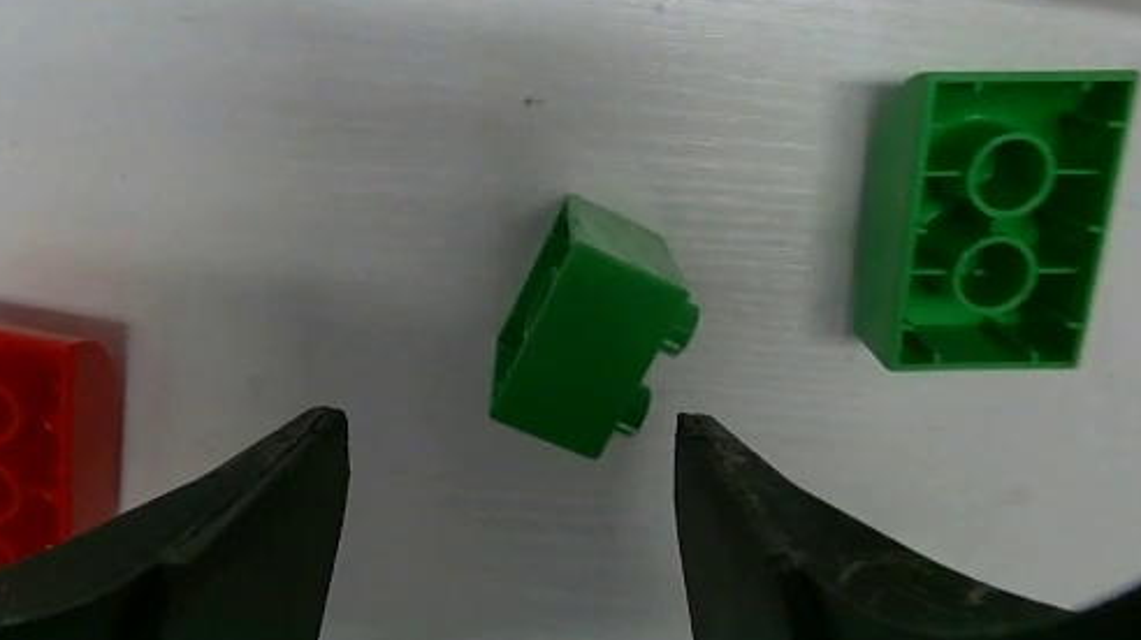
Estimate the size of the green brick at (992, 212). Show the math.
True span ≈ 4.6 cm
Opposite edges: (974, 367), (1008, 75)
Apparent span = √((1008 − 974)² + (367 − 75)²) = 294 px
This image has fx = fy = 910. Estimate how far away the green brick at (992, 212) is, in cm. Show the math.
Distance = focal length × true span / apparent span = 910 × 4.6 / 294 = 14.2 cm
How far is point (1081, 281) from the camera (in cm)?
14.4
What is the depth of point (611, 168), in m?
0.159
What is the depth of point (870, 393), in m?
0.175
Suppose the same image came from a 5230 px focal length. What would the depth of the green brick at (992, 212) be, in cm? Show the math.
Distance = focal length × true span / apparent span = 5230 × 4.6 / 294 = 81.8 cm
